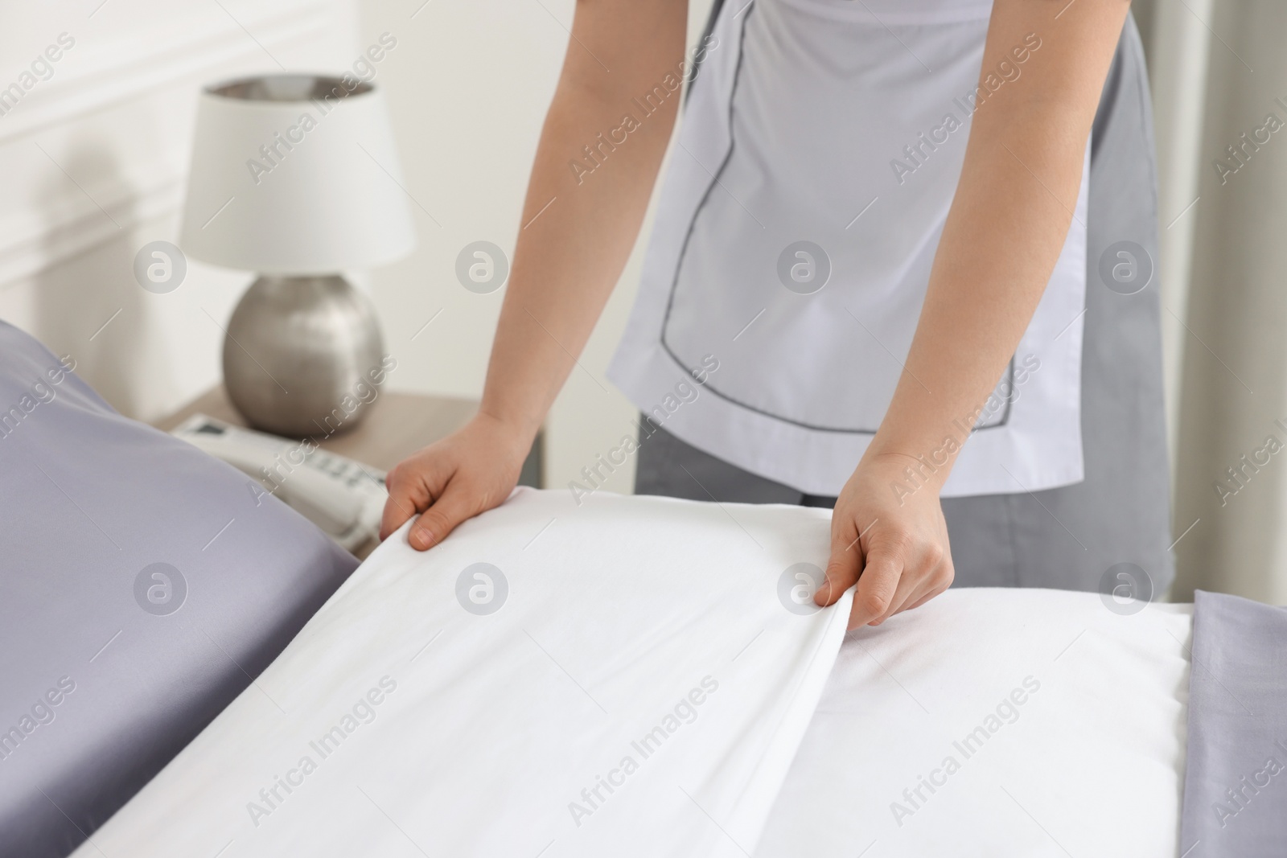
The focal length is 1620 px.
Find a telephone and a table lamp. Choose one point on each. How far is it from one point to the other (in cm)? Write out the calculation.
Telephone: pixel (300, 476), depth ≈ 146.4 cm
Table lamp: pixel (296, 240), depth ≈ 150.1 cm
Offset across the image ≈ 21.9 cm
Depth offset = 150.1 - 146.4 = 3.7 cm
Straight-line distance = √(offset across the image² + depth offset²) = √(21.9² + 3.7²) = 22.2 cm
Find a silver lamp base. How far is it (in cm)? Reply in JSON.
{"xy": [302, 355], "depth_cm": 155.8}
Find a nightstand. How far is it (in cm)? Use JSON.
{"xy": [377, 431], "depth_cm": 168.3}
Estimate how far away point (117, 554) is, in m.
1.005
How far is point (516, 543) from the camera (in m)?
1.067
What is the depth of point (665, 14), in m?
1.249
